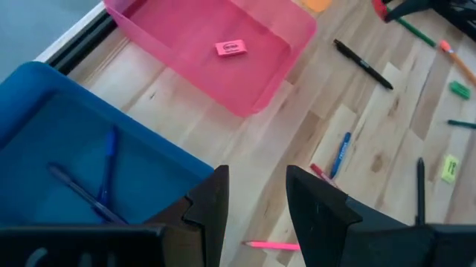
**Drawing a vertical line through the blue pen at <344, 144>, how many of the pink eraser at <228, 48> and the blue pen at <344, 144> lie strictly to its right in the picture: none or one?**
None.

**Seen from the wrist camera, if the arm fetches the blue pen at <344, 144> and brings it back to the gripper's starting point, is the trip back a move to the left?**
Yes.

